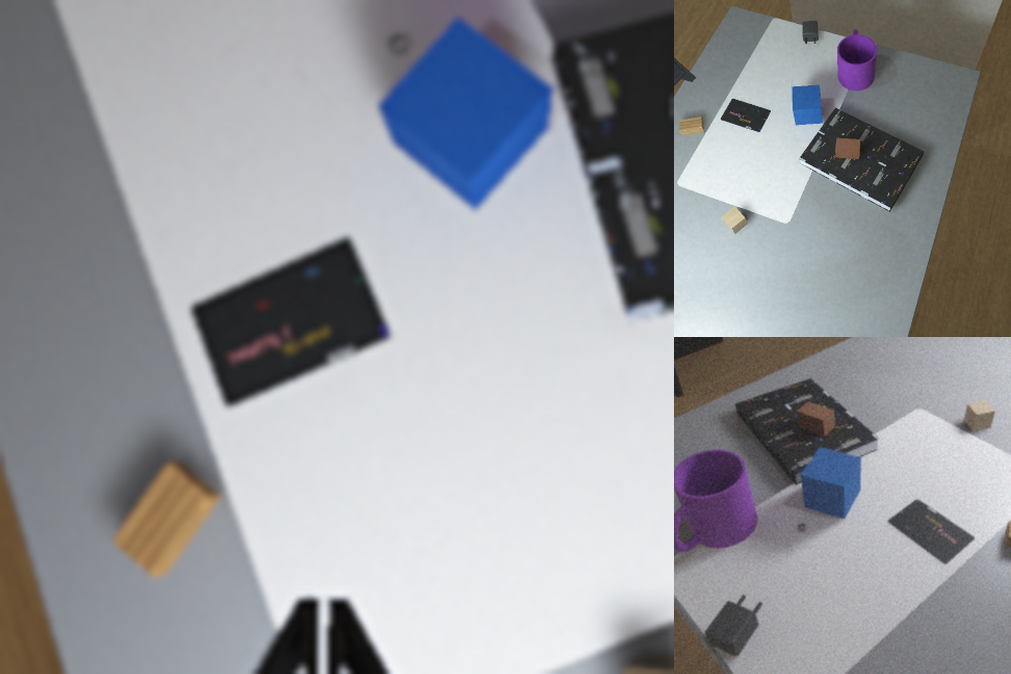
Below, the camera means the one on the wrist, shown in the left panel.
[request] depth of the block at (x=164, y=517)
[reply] Around 43.5 cm.
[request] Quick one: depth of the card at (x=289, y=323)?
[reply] Roughly 45.0 cm from the viewpoint.
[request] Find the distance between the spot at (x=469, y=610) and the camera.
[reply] Maybe 42.2 cm.
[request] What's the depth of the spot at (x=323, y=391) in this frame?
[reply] That's 44.5 cm.
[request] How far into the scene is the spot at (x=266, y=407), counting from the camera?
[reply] The camera is 44.9 cm from the spot at (x=266, y=407).
